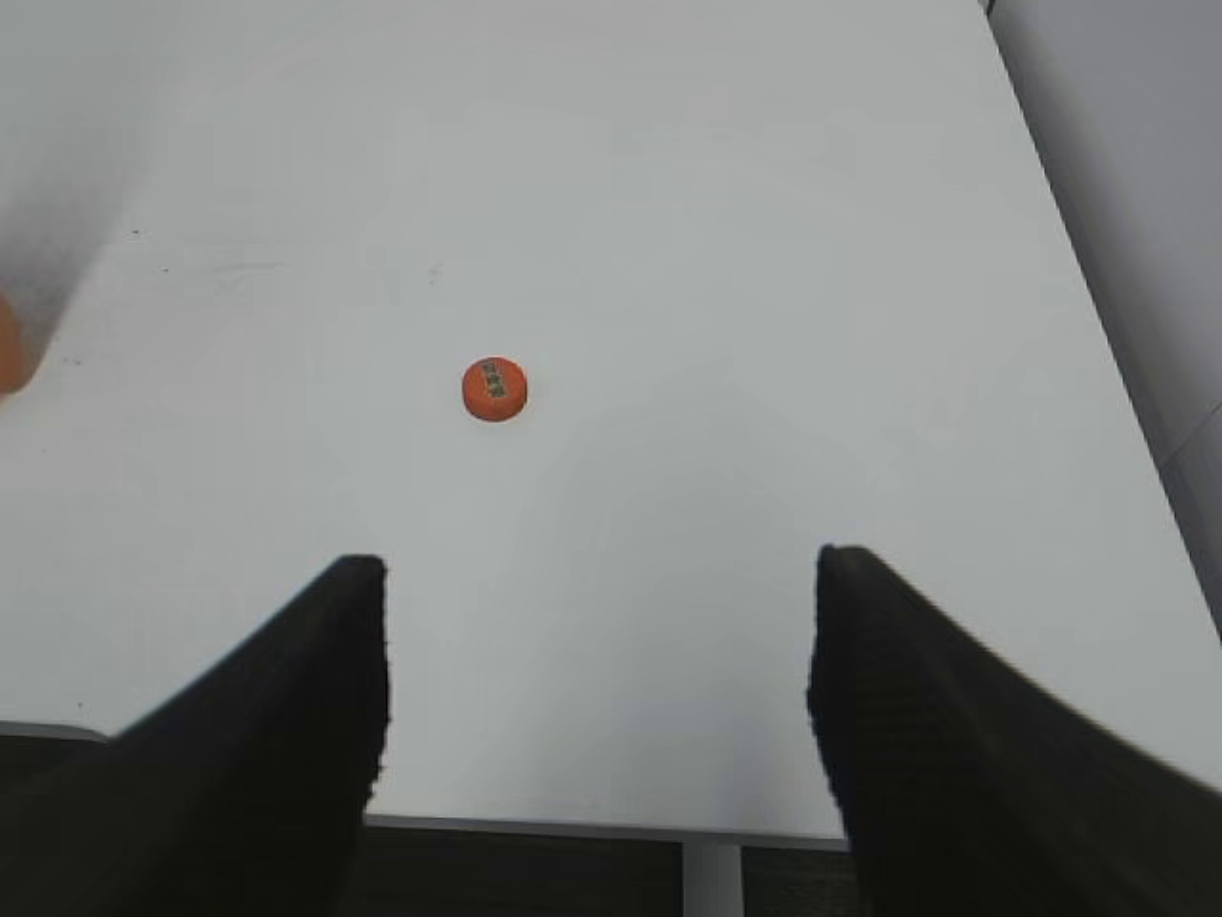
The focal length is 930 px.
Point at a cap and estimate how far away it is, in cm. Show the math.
Position in the image: (495, 388)
Endpoints: (463, 388), (527, 388)
Span in pixels = 527 - 463 = 64 px
Real span ≈ 2.9 cm
Depth = focal length · real span / span in pixels = 930 · 2.9 / 64 = 42.1 cm
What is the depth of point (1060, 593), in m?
0.388
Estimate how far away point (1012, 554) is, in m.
0.398
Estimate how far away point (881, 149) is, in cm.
55.7
